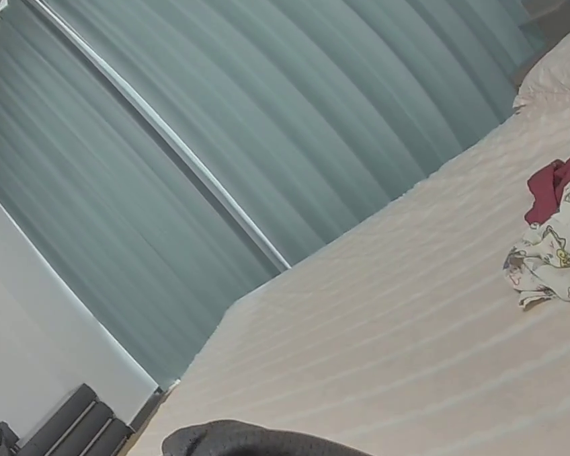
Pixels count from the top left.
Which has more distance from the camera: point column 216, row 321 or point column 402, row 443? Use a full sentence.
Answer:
Between point column 402, row 443 and point column 216, row 321, the greater distance from the camera belongs to point column 216, row 321.
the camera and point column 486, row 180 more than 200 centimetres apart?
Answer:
No
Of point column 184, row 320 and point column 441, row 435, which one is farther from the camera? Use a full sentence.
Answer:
Of the pair point column 441, row 435 and point column 184, row 320, the one farther out is point column 184, row 320.
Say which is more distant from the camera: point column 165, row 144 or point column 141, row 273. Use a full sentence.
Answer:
Out of point column 165, row 144 and point column 141, row 273, the one further from the camera is point column 141, row 273.
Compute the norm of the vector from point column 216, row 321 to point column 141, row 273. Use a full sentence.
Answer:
Taking depth into account, point column 216, row 321 and point column 141, row 273 are 60 centimetres apart.
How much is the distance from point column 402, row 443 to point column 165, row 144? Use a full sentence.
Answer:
Point column 165, row 144 lies at a distance from point column 402, row 443 of about 180 centimetres.
